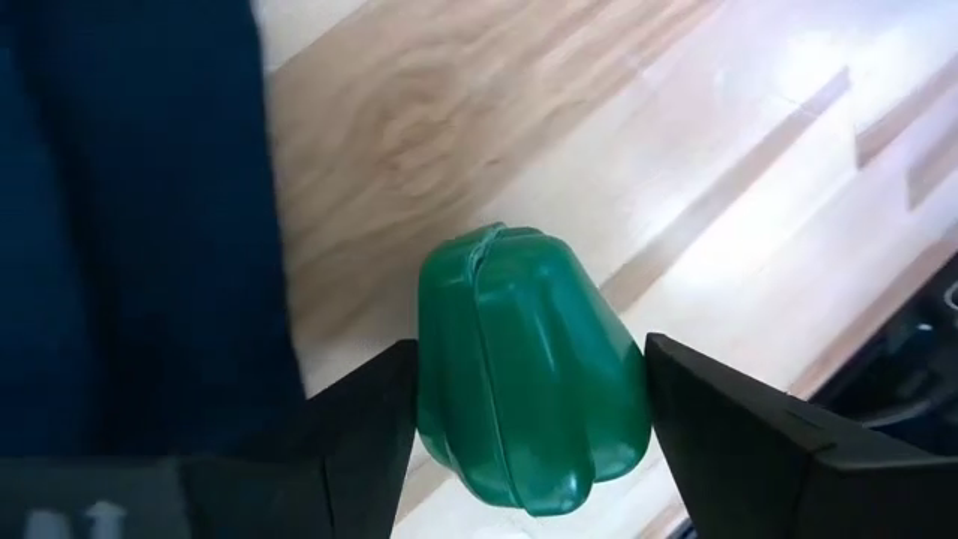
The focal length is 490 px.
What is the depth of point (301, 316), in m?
0.102
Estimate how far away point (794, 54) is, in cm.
13.6
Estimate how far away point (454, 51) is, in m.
0.095
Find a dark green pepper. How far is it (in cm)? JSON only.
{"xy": [536, 419], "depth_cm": 8.3}
